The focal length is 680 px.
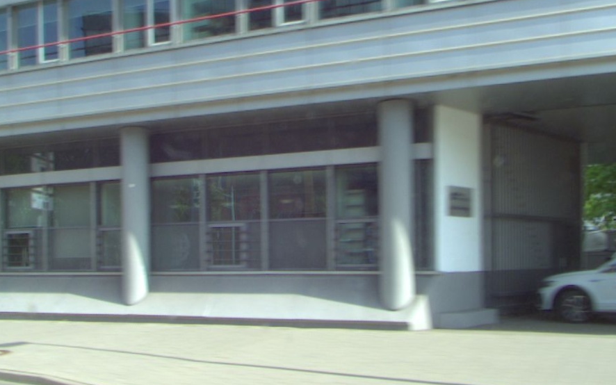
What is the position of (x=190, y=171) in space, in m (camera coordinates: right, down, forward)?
(-2.70, -0.45, 15.53)

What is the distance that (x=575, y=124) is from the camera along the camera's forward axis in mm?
16551

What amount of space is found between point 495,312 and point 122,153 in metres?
8.97

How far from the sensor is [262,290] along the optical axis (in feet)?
47.5

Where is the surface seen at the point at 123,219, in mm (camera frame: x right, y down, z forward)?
(-4800, 651, 17350)

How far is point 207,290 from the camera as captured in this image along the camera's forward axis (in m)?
14.8

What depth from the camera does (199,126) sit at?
1558 cm

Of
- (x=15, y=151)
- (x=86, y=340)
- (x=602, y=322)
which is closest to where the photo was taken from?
(x=86, y=340)

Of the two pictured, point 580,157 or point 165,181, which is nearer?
point 165,181

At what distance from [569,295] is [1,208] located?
13809 mm

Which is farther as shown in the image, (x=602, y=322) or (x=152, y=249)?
(x=152, y=249)

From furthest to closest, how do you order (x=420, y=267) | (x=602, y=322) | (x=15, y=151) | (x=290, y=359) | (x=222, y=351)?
(x=15, y=151), (x=602, y=322), (x=420, y=267), (x=222, y=351), (x=290, y=359)

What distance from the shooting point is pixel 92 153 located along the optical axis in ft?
54.7

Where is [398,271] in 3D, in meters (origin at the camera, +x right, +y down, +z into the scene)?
(1.72, 1.46, 13.22)

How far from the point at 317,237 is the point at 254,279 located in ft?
5.40

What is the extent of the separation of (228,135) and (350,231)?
3463 mm

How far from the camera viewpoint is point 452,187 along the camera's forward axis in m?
14.4

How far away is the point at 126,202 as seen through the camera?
15256mm

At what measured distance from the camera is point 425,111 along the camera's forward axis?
14.2 metres

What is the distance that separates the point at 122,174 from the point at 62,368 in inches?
299

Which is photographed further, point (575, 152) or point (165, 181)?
point (575, 152)

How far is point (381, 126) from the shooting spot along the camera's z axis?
1374 centimetres

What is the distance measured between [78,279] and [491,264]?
31.6ft
